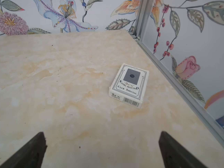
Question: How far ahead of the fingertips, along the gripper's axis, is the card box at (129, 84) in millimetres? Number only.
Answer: 143

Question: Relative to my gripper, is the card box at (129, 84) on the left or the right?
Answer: right

